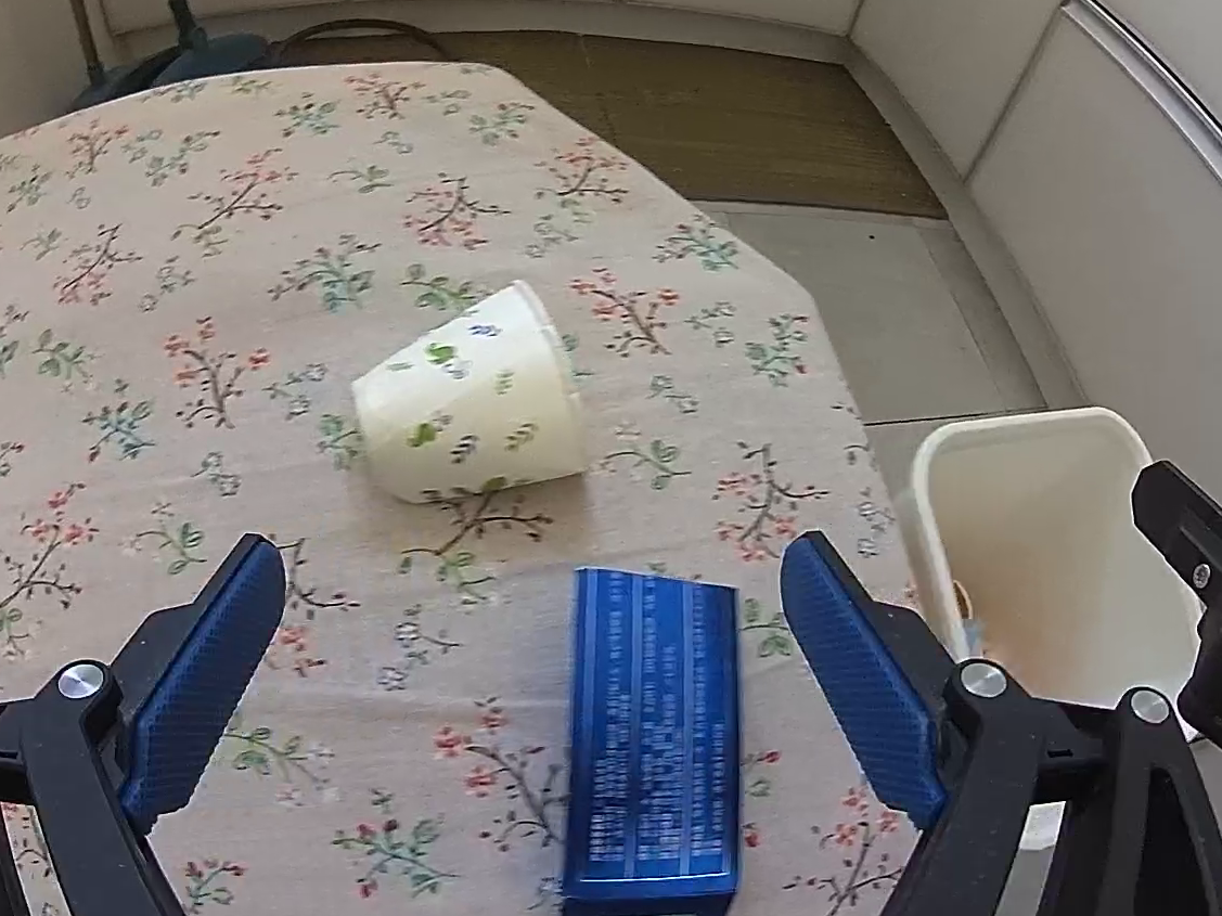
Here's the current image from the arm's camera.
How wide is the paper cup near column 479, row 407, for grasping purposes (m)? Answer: 0.081 m.
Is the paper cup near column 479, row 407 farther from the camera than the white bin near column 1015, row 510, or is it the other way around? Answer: The white bin.
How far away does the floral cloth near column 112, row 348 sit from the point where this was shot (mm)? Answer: 281 mm.
